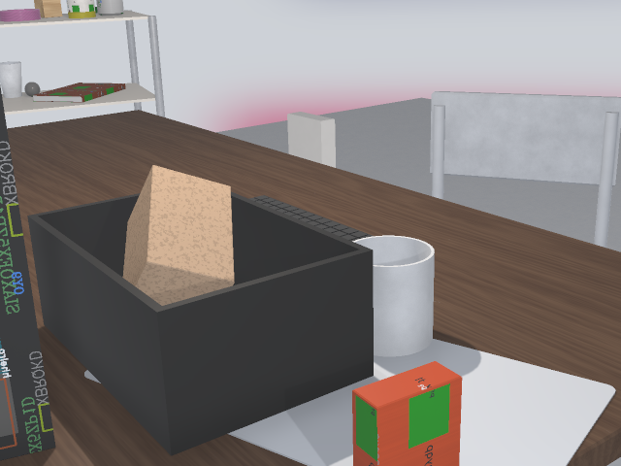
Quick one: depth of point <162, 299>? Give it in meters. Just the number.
0.714
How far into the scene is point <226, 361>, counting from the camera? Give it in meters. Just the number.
0.627
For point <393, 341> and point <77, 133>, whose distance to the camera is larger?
point <77, 133>
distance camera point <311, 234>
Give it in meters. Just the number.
0.746
